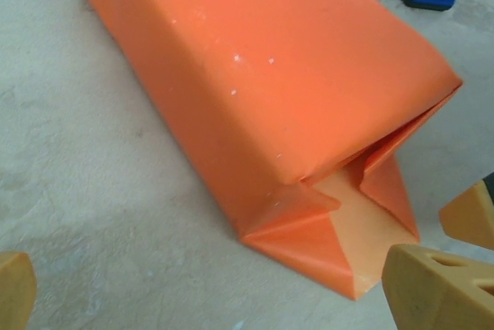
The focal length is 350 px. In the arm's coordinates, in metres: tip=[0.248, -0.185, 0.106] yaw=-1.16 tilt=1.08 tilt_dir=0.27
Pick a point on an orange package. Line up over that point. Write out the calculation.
Orange package: pixel (289, 84)
Where the gripper would land: (156, 313)
Offset right in the picture ≈ 0.046 m
Offset up in the picture ≈ 0.091 m
Picture right, in the arm's axes = (cos(yaw), sin(yaw)) = (cos(-1.16), sin(-1.16)) = (0.399, -0.917)
Picture up, in the arm's axes = (-sin(yaw), cos(yaw)) = (0.917, 0.399)
Move = offset right × picture right + offset up × picture up = 0.046 × (0.399, -0.917) + 0.091 × (0.917, 0.399) = (0.102, -0.006) m
Goal = tip + move = (0.248, -0.185) + (0.102, -0.006) = (0.350, -0.191) m
Length of the move = √(0.102² + (-0.006)²) = 0.102 m
Already lined up (within 0.02 m)? 0.102 ≥ 0.02, so no
